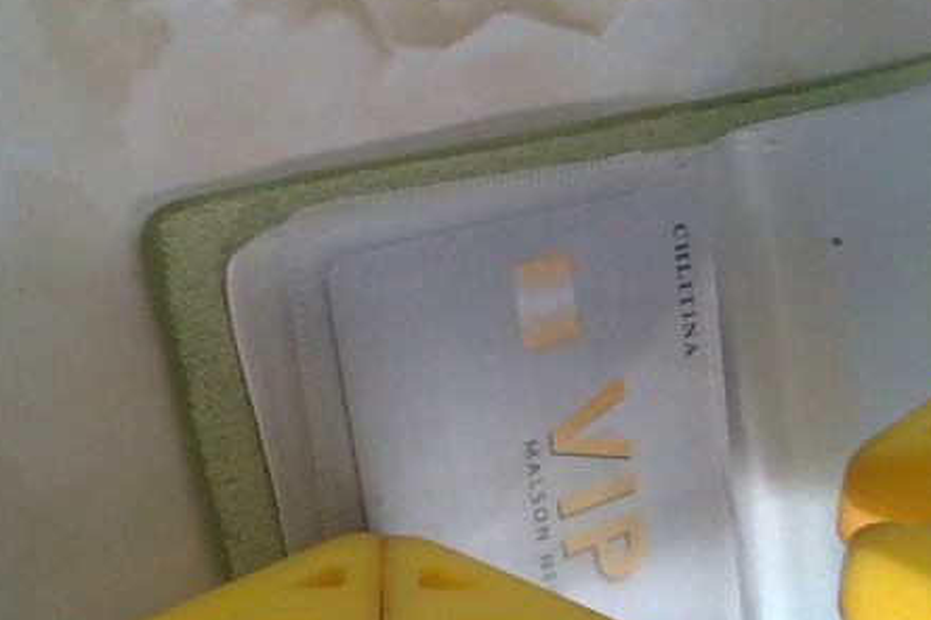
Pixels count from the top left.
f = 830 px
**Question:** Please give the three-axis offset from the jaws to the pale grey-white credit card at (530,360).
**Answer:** 0.7 inches to the right, 0.7 inches up, 0.7 inches forward

